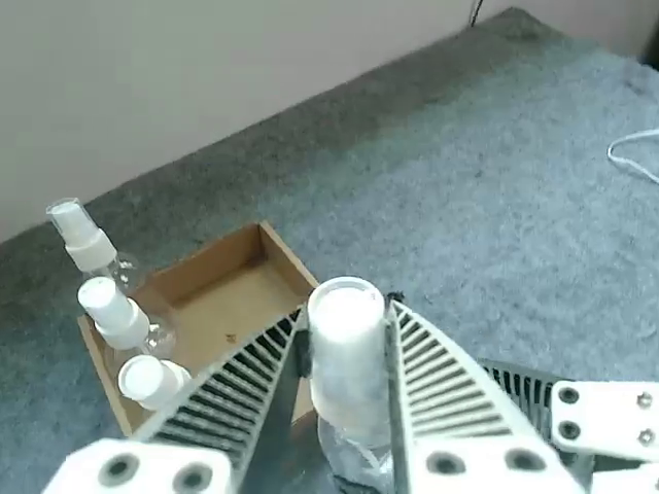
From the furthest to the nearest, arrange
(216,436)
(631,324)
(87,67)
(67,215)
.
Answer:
(87,67), (631,324), (67,215), (216,436)

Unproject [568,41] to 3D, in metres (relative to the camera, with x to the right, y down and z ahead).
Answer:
(0.299, -0.256, 0.582)

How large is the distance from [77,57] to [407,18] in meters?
0.358

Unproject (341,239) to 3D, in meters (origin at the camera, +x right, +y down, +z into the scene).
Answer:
(0.011, -0.006, 0.405)

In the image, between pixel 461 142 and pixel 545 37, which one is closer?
pixel 461 142

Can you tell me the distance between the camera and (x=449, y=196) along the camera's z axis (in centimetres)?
42.8

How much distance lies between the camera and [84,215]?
26.0cm

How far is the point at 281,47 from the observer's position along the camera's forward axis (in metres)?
0.472

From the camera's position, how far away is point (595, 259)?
1.226 ft

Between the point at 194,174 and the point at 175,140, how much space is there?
0.039 metres

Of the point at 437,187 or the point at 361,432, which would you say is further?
the point at 437,187

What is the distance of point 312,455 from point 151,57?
0.346 metres

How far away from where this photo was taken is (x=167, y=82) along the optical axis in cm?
42.7

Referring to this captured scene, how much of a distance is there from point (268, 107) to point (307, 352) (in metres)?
0.429

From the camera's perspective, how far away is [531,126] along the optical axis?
1.588 feet

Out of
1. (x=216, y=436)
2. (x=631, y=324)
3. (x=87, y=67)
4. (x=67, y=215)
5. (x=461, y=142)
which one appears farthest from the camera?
(x=461, y=142)

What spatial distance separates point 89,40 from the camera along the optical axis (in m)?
0.367

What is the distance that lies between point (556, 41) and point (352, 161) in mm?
333

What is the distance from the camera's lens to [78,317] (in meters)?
0.340

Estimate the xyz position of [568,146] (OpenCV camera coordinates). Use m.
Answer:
(0.236, -0.098, 0.460)

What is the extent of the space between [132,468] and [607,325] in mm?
353

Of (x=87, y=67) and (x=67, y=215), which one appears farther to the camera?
(x=87, y=67)

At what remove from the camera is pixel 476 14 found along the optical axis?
607 millimetres
